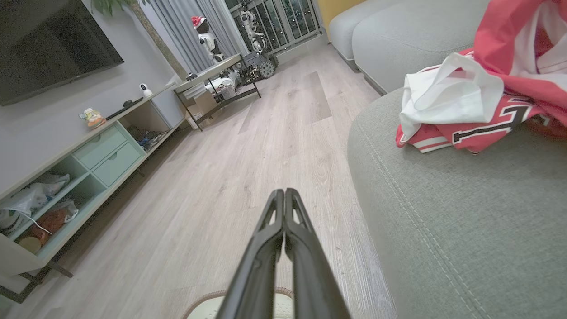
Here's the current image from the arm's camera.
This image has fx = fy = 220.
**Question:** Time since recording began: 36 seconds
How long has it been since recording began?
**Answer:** 36 seconds

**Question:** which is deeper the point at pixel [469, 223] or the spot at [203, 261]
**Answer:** the spot at [203, 261]

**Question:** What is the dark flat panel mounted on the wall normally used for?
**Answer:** Watching shows and videos

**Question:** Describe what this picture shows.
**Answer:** A tilted view of a living room with a closed gripper pointing over a pale wood floor, a grey sofa with red and white fabric on the right, and a low cabinet beneath a wall-mounted TV on the left.

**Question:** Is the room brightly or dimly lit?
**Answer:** Brightly lit

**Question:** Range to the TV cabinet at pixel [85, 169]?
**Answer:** 54.4in

